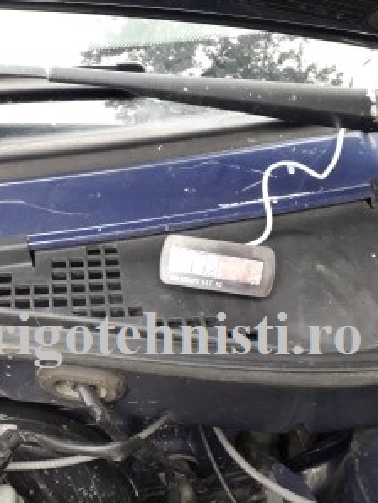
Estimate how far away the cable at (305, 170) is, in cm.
46.7
